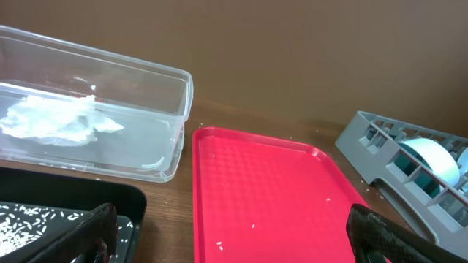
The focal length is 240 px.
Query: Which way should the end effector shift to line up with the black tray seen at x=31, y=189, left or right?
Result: left
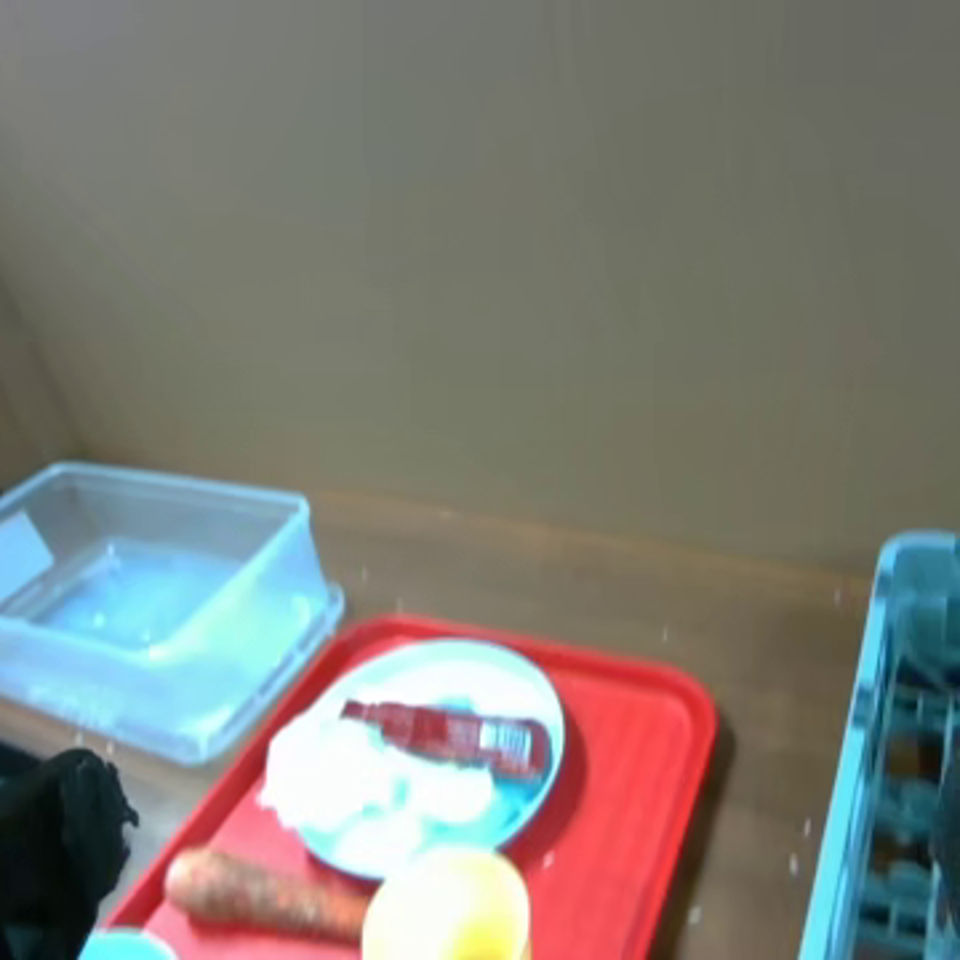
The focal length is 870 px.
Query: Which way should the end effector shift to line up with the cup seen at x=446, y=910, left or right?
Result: left
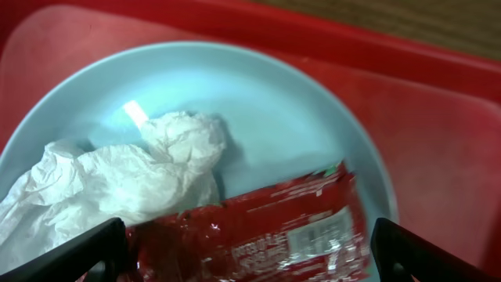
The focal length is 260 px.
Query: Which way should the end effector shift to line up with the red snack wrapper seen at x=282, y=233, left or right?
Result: right
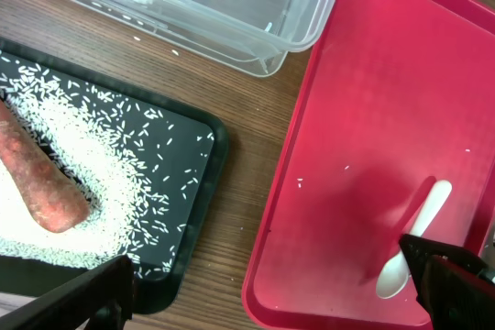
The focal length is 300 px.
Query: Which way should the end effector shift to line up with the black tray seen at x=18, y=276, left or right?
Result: left
